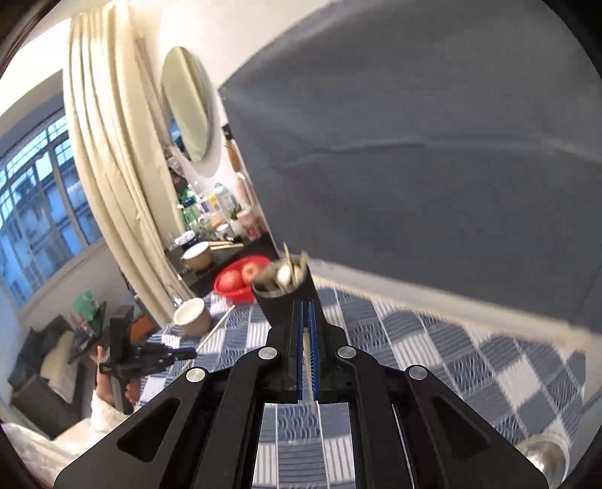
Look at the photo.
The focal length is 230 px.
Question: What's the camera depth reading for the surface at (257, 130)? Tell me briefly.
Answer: Its depth is about 22.8 in.

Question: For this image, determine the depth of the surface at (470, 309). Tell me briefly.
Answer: Roughly 14.2 in.

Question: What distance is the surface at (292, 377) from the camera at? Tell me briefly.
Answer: The depth is 2.8 in.

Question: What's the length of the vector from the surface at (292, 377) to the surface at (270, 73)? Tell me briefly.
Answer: 23.1 in or so.

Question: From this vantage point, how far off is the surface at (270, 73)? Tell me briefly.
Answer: It's about 16.8 in away.

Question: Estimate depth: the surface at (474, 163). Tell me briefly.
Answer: Looks like 10.0 in.

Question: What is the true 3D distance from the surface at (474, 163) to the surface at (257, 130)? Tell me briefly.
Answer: approx 21.3 in

